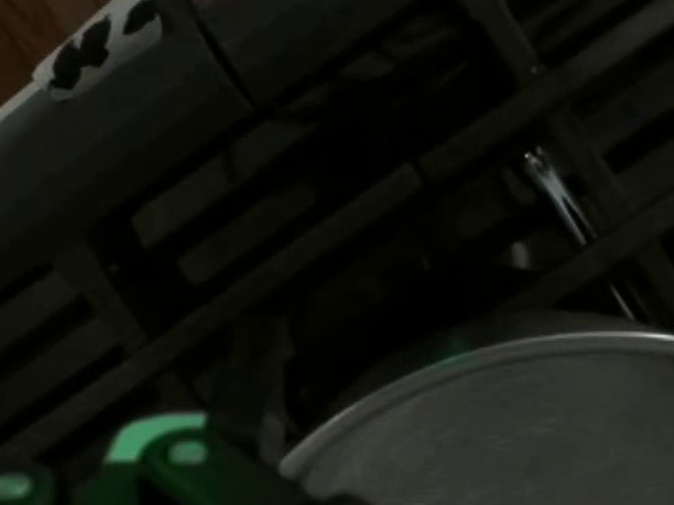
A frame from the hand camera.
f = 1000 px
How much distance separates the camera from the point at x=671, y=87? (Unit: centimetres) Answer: About 34.5 centimetres from the camera.
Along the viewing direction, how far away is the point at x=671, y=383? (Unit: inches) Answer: Depth: 11.4 inches.
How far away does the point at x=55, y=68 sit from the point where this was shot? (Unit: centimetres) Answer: It's about 46.7 centimetres away.
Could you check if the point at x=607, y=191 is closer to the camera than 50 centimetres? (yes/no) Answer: Yes
